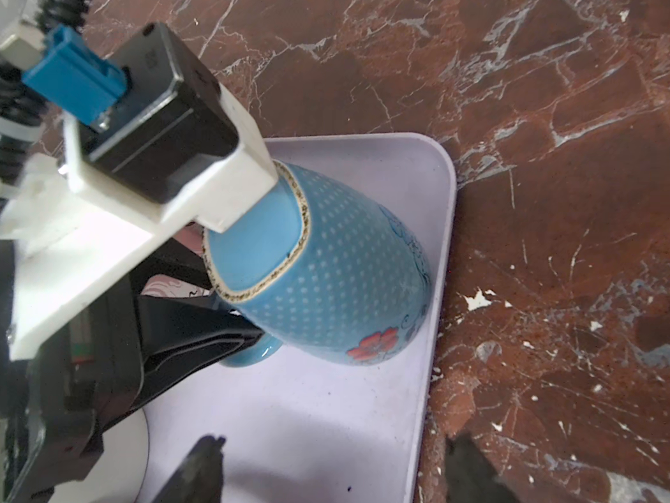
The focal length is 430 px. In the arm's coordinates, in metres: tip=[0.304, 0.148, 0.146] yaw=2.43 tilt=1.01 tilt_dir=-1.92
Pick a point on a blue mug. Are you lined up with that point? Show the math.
Blue mug: pixel (320, 266)
Spot straight below the gripper: (467, 442)
Gap right in the picture ≈ -0.023 m
Gap up in the picture ≈ 0.056 m
Picture right, in the arm's axes = (cos(yaw), sin(yaw)) = (cos(2.43), sin(2.43)) = (-0.757, 0.653)
Picture up, in the arm's axes = (-sin(yaw), cos(yaw)) = (-0.653, -0.757)
Move = gap right × picture right + gap up × picture up = -0.023 × (-0.757, 0.653) + 0.056 × (-0.653, -0.757) = (-0.019, -0.057) m
New position = tip + move = (0.304, 0.148) + (-0.019, -0.057) = (0.285, 0.091) m
Distance to move = √((-0.019)² + (-0.057)²) = 0.060 m
Lined up (within 0.02 m)? 0.060 ≥ 0.02, so no
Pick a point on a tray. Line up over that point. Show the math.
Tray: pixel (320, 426)
Spot straight below the gripper: (467, 442)
Gap right in the picture ≈ -0.078 m
Gap up in the picture ≈ 0.008 m
Picture right, in the arm's axes = (cos(yaw), sin(yaw)) = (cos(2.43), sin(2.43)) = (-0.757, 0.653)
Picture up, in the arm's axes = (-sin(yaw), cos(yaw)) = (-0.653, -0.757)
Move = gap right × picture right + gap up × picture up = -0.078 × (-0.757, 0.653) + 0.008 × (-0.653, -0.757) = (0.054, -0.057) m
New position = tip + move = (0.304, 0.148) + (0.054, -0.057) = (0.358, 0.091) m
Distance to move = √(0.054² + (-0.057)²) = 0.079 m
Lined up before moving (within 0.02 m)? 0.079 ≥ 0.02, so no
